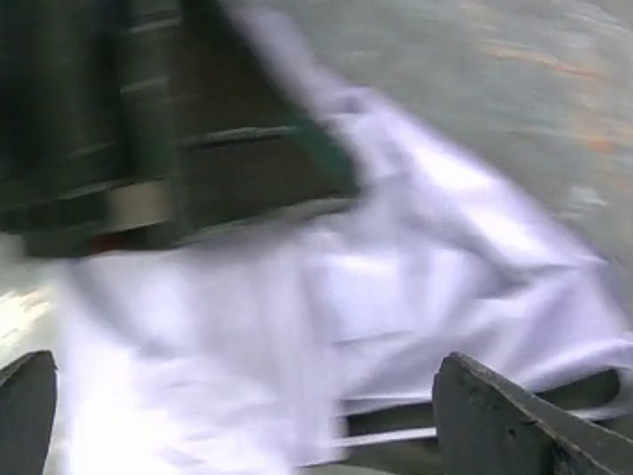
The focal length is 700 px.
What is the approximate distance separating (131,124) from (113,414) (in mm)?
85

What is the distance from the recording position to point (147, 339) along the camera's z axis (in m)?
0.184

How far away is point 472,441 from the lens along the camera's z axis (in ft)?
0.413

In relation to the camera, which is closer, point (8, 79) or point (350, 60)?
point (8, 79)

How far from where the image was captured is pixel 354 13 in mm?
266

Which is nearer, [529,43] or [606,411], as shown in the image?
[606,411]

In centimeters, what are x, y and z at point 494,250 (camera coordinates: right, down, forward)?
(5.2, 0.4, 21.5)

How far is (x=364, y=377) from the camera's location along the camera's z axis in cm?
21.6

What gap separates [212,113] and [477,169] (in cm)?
8.9

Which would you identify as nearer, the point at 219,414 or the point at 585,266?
the point at 219,414

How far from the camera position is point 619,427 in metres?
0.213

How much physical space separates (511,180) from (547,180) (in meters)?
0.013

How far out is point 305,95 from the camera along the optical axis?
0.211m

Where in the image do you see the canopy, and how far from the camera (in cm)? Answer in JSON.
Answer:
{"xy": [293, 321], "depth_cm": 20.0}

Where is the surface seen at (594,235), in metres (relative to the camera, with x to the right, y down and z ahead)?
(0.100, 0.000, 0.264)

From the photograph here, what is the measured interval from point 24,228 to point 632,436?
187 millimetres

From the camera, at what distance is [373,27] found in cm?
26.6

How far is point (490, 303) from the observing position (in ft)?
0.693
